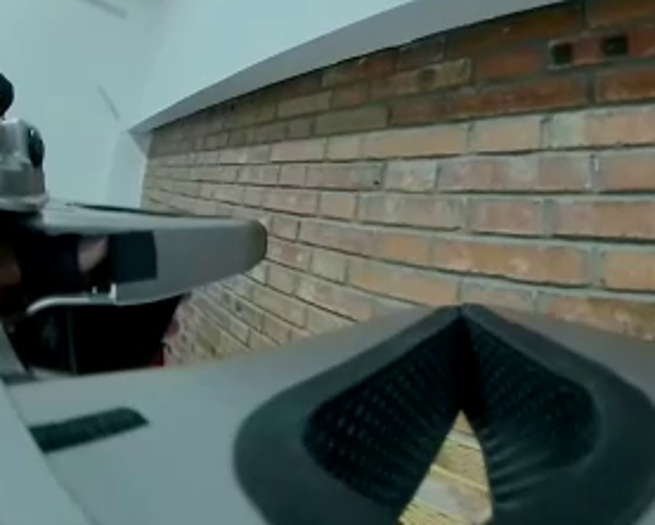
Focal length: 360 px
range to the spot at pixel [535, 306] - 40.6 cm
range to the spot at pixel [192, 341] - 130.8 cm
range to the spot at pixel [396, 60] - 57.6 cm
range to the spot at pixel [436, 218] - 52.1 cm
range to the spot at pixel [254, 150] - 99.2 cm
